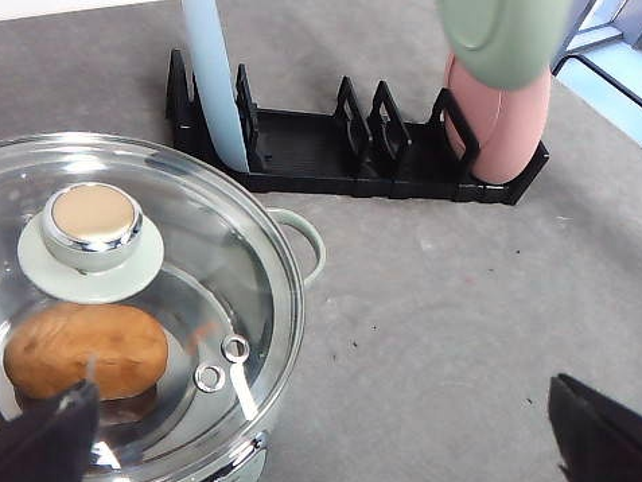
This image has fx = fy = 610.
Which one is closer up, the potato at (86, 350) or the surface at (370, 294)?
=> Going with the potato at (86, 350).
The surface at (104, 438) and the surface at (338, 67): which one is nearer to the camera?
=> The surface at (104, 438) is nearer.
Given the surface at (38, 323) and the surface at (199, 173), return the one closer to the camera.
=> The surface at (38, 323) is closest.
